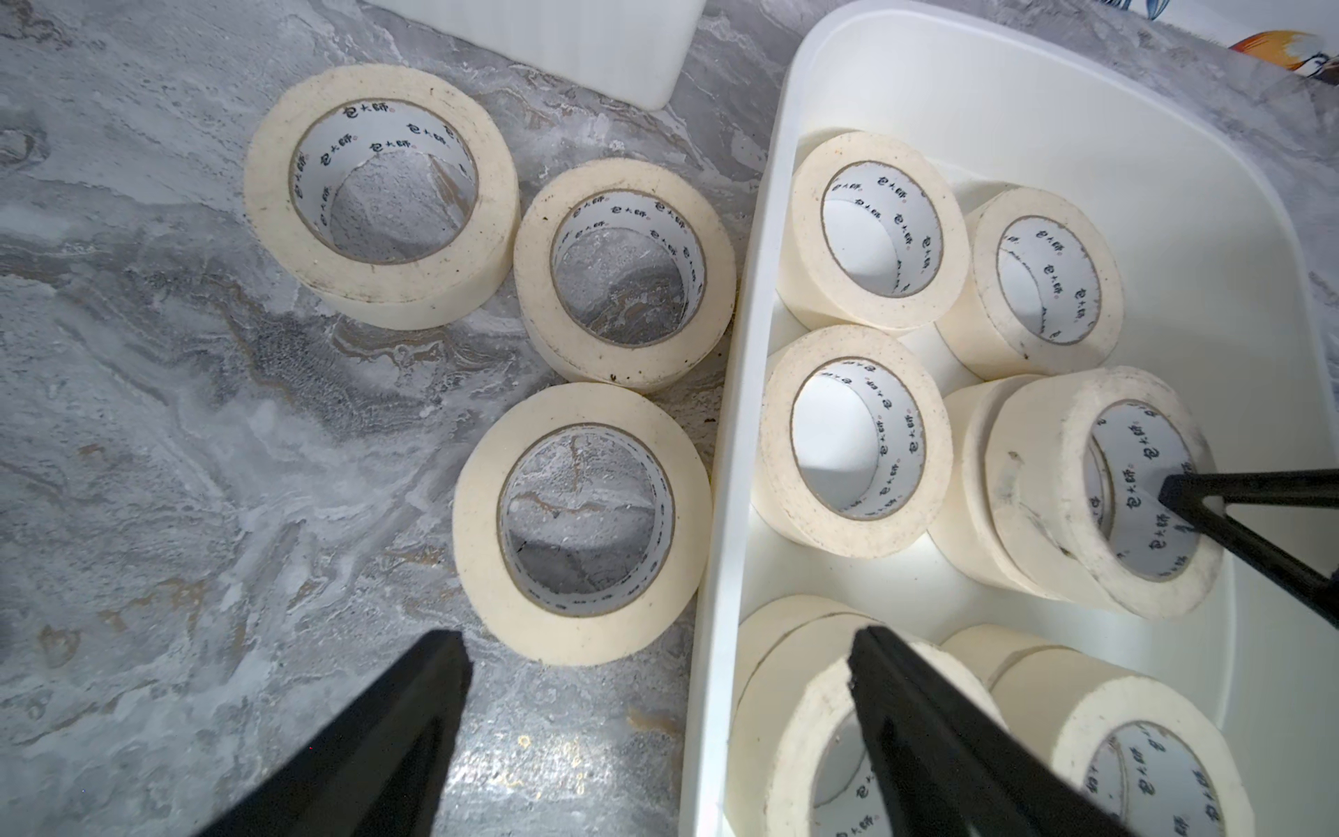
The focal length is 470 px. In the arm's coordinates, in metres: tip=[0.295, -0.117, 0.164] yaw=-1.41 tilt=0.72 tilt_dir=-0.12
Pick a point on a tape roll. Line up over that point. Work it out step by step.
Tape roll: pixel (597, 620)
Spot straight below the gripper: (590, 565)
Error right in the image ≈ 0.000 m
Error up in the image ≈ -0.017 m
Image right, in the arm's axes = (cos(yaw), sin(yaw)) = (cos(-1.41), sin(-1.41)) = (0.160, -0.987)
Image up, in the arm's axes = (-sin(yaw), cos(yaw)) = (0.987, 0.160)
Move = error right * image right + error up * image up = 0.000 * (0.160, -0.987) + (-0.017) * (0.987, 0.160) = (-0.017, -0.003) m
Target = tip + move = (0.295, -0.117) + (-0.017, -0.003) = (0.278, -0.120) m
Length of the move = sqrt((-0.017)^2 + (-0.003)^2) = 0.017 m
Lined up to begin with (within 0.02 m)? 0.017 < 0.02, so yes
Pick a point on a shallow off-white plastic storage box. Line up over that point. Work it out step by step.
Shallow off-white plastic storage box: pixel (1001, 106)
Spot straight below the gripper: (590, 565)
Error right in the image ≈ 0.230 m
Error up in the image ≈ 0.244 m
Image right, in the arm's axes = (cos(yaw), sin(yaw)) = (cos(-1.41), sin(-1.41)) = (0.160, -0.987)
Image up, in the arm's axes = (-sin(yaw), cos(yaw)) = (0.987, 0.160)
Move = error right * image right + error up * image up = 0.230 * (0.160, -0.987) + 0.244 * (0.987, 0.160) = (0.278, -0.188) m
Target = tip + move = (0.295, -0.117) + (0.278, -0.188) = (0.573, -0.305) m
Length of the move = sqrt(0.278^2 + (-0.188)^2) = 0.336 m
Lined up to begin with (within 0.02 m)? 0.336 >= 0.02, so no
